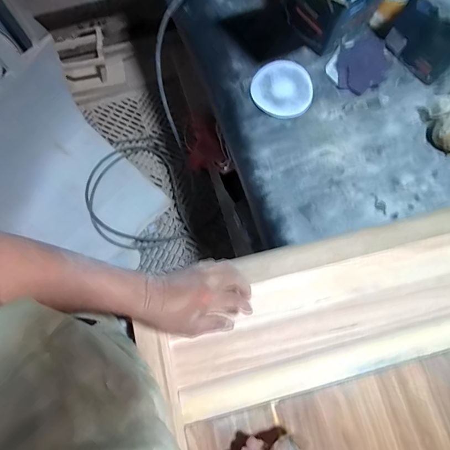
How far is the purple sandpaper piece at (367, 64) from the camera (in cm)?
60.8
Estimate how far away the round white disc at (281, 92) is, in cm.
58.4
